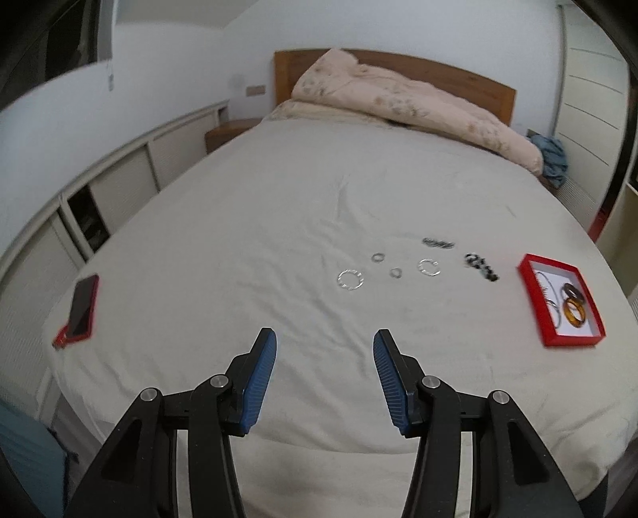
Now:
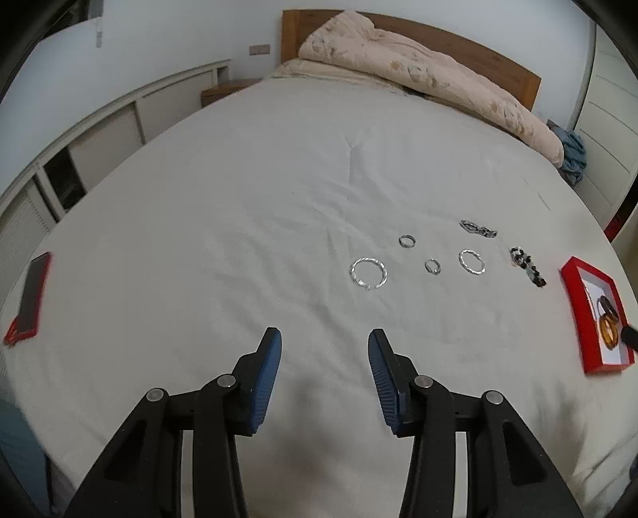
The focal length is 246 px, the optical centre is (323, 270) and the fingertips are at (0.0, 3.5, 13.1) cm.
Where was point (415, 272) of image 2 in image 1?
[382, 277]
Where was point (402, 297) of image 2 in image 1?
[373, 294]
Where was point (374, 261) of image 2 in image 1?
[353, 271]
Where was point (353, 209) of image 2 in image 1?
[339, 238]
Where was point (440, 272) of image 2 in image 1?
[401, 276]
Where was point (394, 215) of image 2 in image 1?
[369, 240]
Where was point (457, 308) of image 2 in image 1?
[414, 299]
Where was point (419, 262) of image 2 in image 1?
[386, 270]
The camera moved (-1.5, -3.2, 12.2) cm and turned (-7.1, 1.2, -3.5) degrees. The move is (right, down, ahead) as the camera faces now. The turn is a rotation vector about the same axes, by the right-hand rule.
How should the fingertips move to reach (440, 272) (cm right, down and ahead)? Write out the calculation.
Match in image 1: (401, 276)
Lens distortion: too large to triangulate
Estimated depth ≈ 26.0 cm
Right of the camera ≈ 13.3 cm
Down from the camera ≈ 0.2 cm
Offset = (right, down, depth) - fingertips = (13.3, 0.2, 26.0) - (0.0, 3.5, 13.1) = (13.3, -3.3, 12.9) cm
Between the fingers? no
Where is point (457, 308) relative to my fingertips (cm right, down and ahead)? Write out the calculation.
Match in image 1: (414, 299)
Lens distortion: too large to triangulate
Estimated depth ≈ 23.2 cm
Right of the camera ≈ 14.1 cm
Down from the camera ≈ 4.0 cm
Offset = (right, down, depth) - fingertips = (14.1, 4.0, 23.2) - (0.0, 3.5, 13.1) = (14.1, 0.5, 10.1) cm
Between the fingers? no
